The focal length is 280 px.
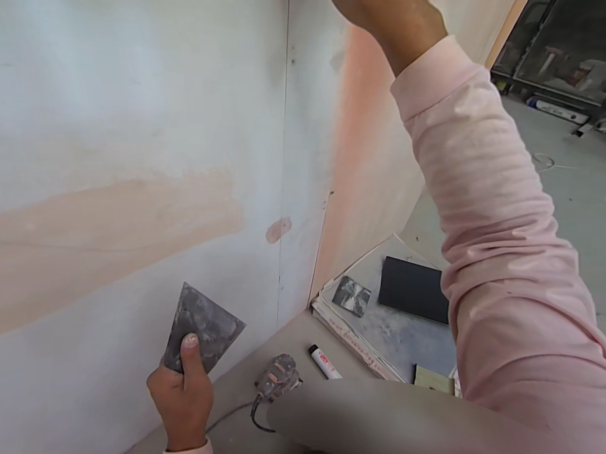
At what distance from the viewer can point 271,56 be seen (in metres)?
0.343

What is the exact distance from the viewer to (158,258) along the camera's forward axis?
1.356 ft

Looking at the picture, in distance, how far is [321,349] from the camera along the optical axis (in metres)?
0.920

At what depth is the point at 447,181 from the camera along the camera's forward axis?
273mm

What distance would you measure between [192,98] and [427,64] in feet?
0.777

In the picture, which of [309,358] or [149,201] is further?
[309,358]

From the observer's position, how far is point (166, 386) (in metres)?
0.345

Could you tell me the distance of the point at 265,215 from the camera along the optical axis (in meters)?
0.524

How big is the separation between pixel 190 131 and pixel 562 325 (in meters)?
0.393

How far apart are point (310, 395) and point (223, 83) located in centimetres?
85.9

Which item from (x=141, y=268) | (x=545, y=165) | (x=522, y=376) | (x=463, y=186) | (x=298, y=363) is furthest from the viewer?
(x=545, y=165)

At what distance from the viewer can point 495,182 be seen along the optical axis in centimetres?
25.0

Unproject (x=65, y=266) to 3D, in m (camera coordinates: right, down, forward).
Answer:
(-0.280, 0.046, 0.327)

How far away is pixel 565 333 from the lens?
0.206 metres

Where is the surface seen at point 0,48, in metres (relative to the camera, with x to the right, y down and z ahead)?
(-0.210, -0.124, 0.193)

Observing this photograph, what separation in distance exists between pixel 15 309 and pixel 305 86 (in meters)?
0.446

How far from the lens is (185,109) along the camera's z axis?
12.07 inches

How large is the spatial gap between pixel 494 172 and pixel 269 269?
504mm

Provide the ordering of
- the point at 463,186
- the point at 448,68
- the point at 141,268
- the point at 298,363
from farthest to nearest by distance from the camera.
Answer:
1. the point at 298,363
2. the point at 141,268
3. the point at 463,186
4. the point at 448,68

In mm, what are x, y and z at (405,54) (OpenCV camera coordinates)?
(89, -151, 244)

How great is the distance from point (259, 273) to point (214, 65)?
439 mm

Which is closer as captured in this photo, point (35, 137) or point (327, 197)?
point (35, 137)

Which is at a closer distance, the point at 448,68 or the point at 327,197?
the point at 448,68
